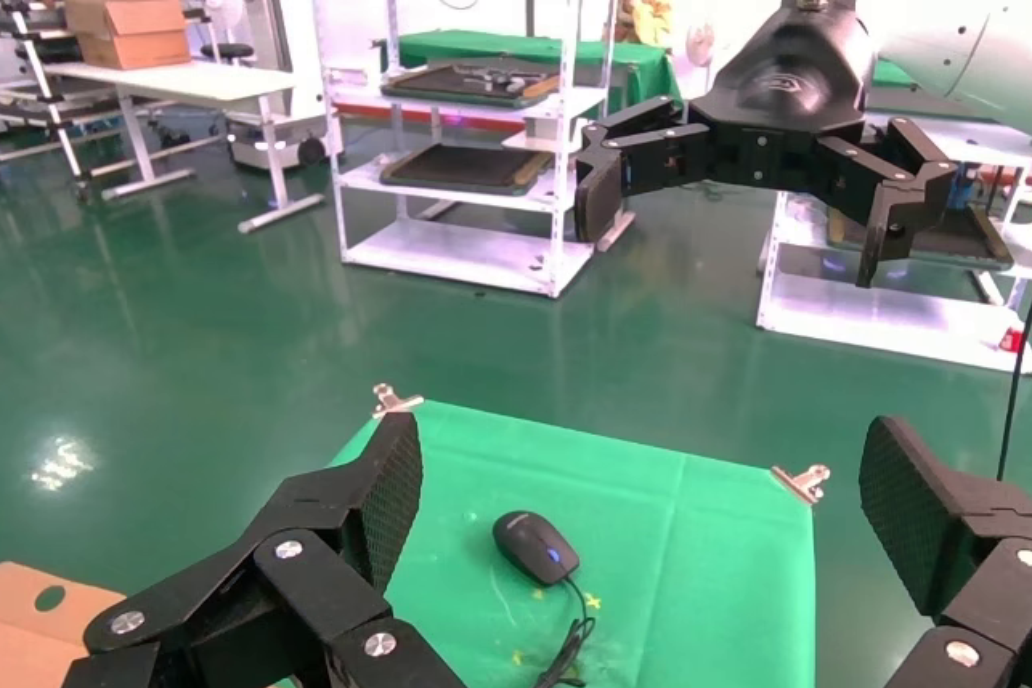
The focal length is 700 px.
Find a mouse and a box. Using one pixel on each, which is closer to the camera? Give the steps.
Mouse: at (528, 538), depth ≈ 70.2 cm
Box: at (23, 653), depth ≈ 58.1 cm
Compare the depths: 58.1 < 70.2
Closer to the camera: box
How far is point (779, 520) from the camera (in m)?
0.787
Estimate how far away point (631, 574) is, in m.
0.712
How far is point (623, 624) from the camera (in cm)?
66.3
